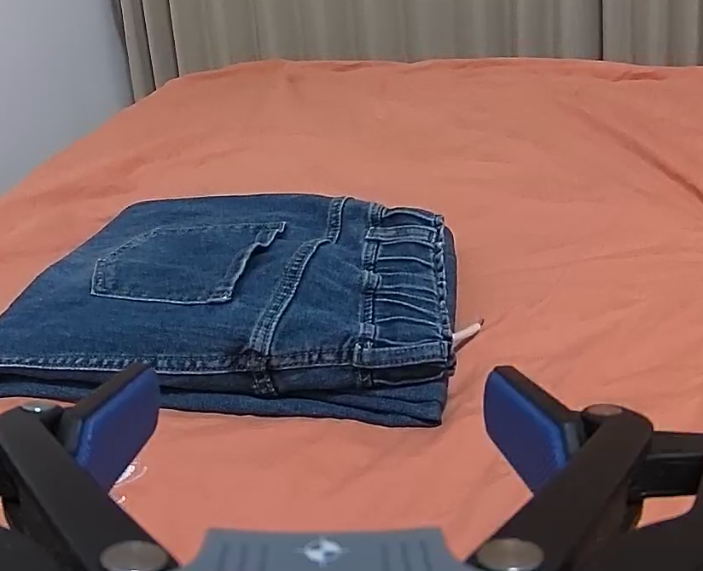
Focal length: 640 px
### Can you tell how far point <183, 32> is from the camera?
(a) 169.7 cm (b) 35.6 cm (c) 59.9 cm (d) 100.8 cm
(a) 169.7 cm

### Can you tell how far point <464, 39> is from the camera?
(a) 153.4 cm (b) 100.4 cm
(a) 153.4 cm

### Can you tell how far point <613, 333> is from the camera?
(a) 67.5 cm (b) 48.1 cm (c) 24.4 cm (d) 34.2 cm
(d) 34.2 cm

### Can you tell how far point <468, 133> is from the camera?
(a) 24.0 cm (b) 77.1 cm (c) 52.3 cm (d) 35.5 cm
(b) 77.1 cm

